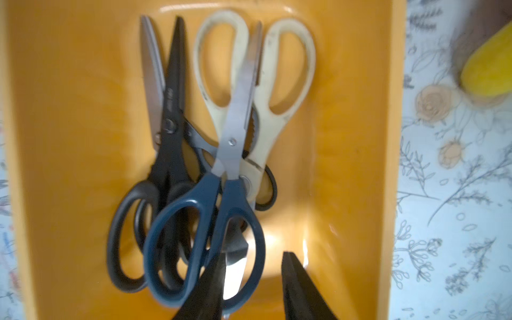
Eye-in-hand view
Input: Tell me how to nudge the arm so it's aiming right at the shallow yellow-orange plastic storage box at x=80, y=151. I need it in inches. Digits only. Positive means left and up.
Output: (3.8, 1.9)
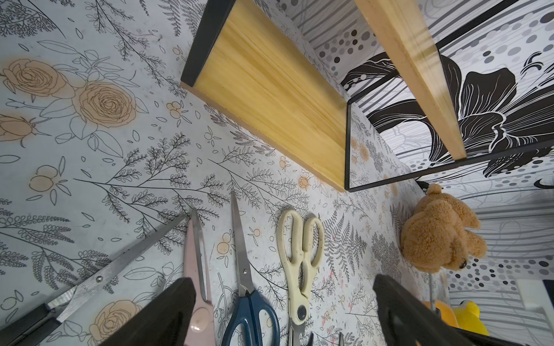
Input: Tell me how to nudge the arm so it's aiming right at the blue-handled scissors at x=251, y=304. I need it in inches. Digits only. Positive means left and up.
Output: (1.1, -4.2)
